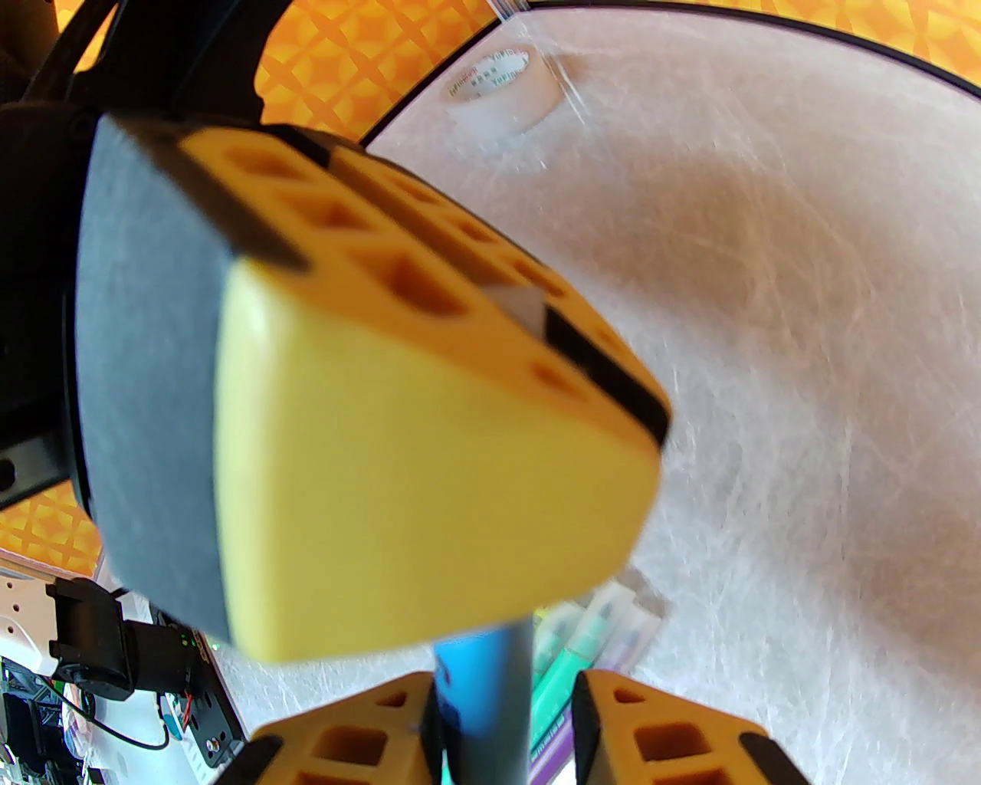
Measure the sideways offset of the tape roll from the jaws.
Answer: 0.9 cm right, roughly.
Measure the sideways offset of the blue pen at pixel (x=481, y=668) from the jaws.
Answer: 0.4 cm left, roughly.
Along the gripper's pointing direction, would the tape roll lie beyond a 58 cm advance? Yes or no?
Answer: No
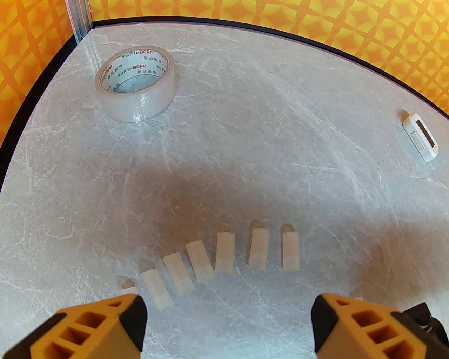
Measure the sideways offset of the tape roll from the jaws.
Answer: 9.9 cm left, roughly.
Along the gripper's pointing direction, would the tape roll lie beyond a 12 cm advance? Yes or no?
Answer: Yes
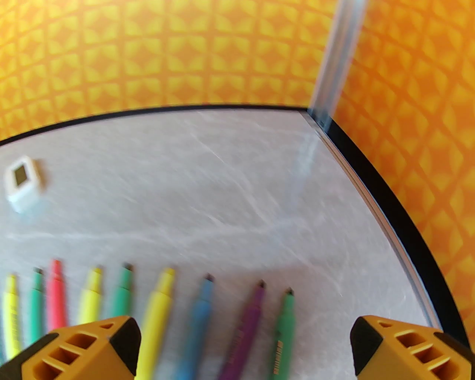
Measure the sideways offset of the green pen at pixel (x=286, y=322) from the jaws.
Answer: 3.4 cm right, roughly.
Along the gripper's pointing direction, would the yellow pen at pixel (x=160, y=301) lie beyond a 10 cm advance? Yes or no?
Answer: No
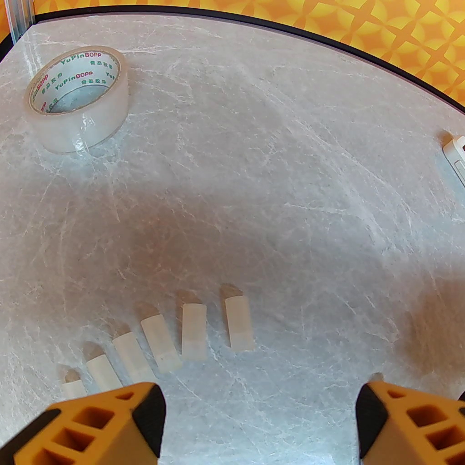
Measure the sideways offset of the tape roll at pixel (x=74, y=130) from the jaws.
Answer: 12.2 cm left, roughly.
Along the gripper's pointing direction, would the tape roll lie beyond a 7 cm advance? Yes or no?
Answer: Yes
